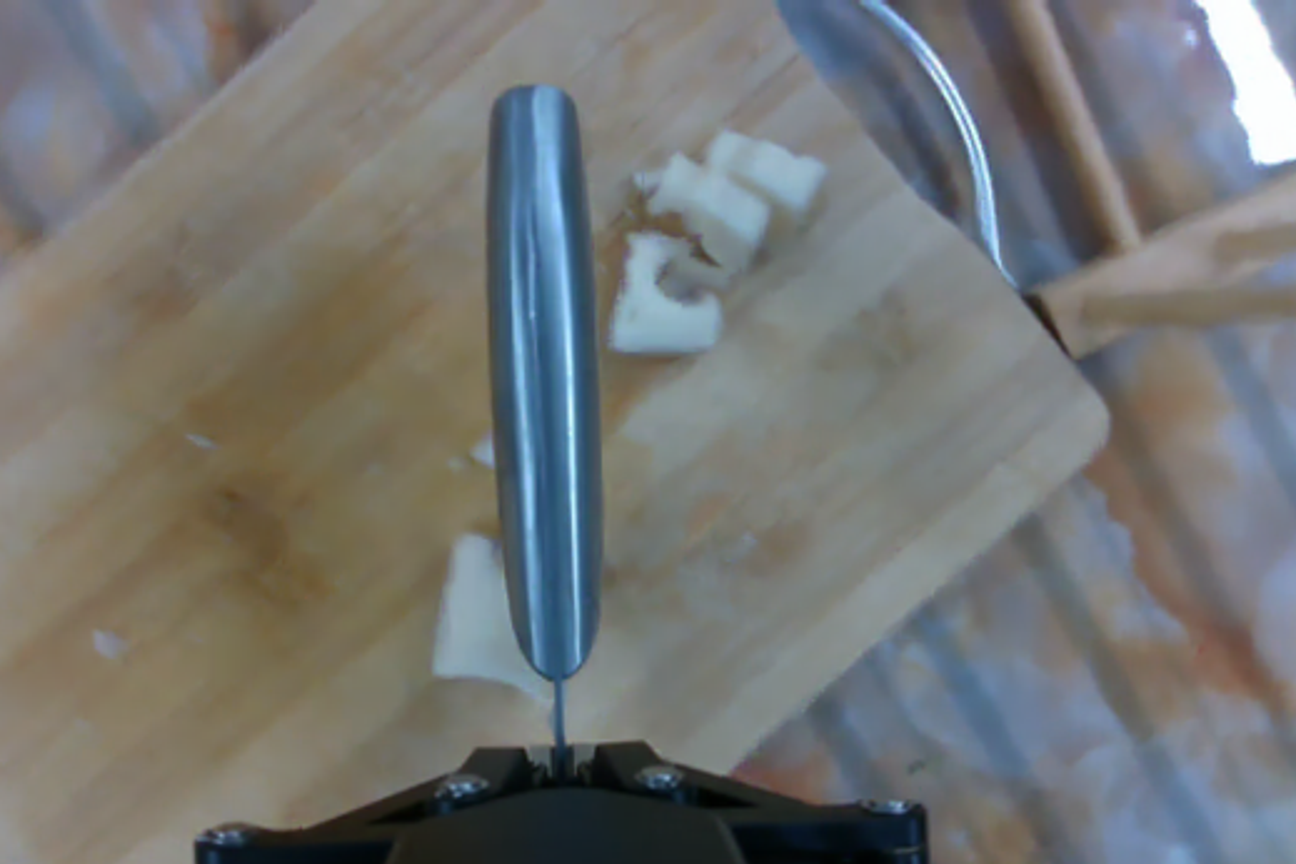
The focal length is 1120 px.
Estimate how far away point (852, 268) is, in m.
0.32
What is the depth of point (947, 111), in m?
0.33
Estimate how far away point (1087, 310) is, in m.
0.32
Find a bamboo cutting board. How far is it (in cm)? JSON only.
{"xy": [141, 503], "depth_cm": 30.8}
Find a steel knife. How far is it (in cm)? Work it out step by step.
Pixel: (545, 375)
Opposite edges: (494, 428), (599, 425)
Size in the image = sqrt((599 - 494)^2 + (428 - 425)^2) = 105 px
Physical size ≈ 1.5 cm
Depth = focal length * physical size / size in the image = 1120 * 1.5 / 105 = 16.0 cm
